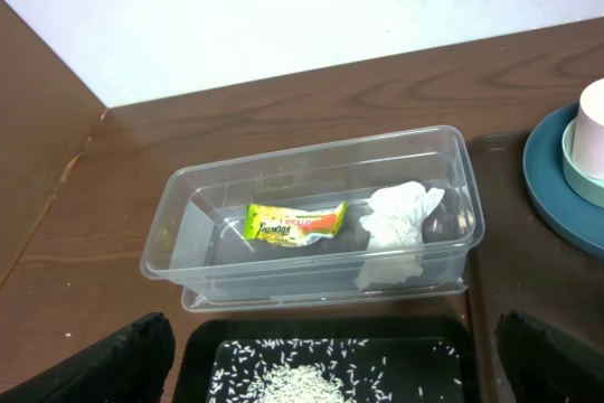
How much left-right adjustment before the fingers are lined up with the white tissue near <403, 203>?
right 77 mm

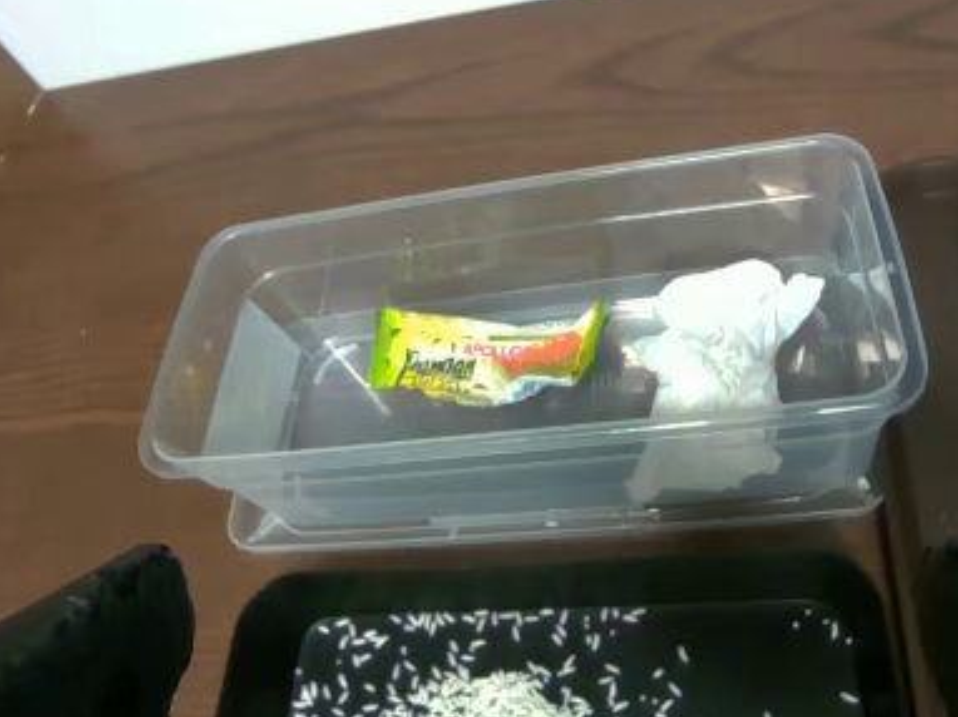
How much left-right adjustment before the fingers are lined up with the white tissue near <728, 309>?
right 88 mm

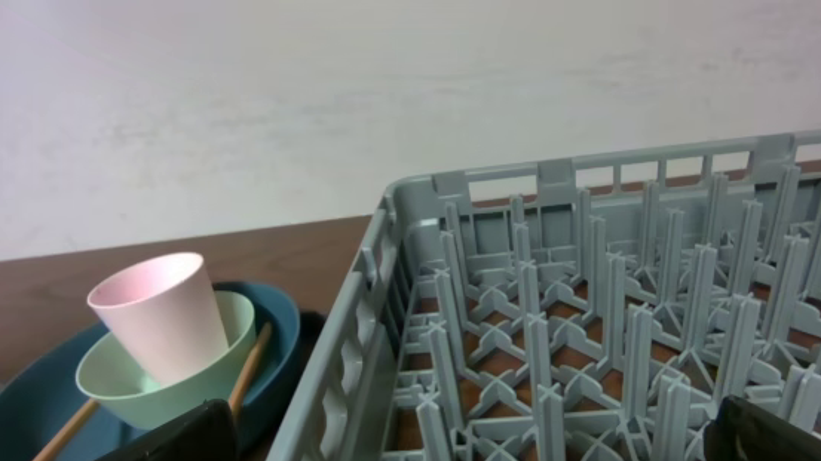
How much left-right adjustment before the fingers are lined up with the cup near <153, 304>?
left 205 mm

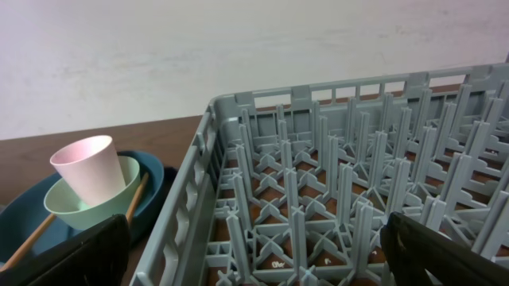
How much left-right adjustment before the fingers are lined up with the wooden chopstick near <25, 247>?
left 233 mm

